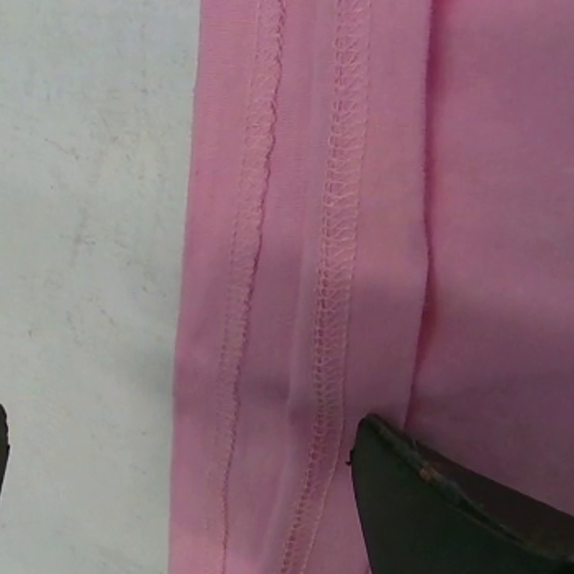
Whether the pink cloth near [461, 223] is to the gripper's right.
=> yes
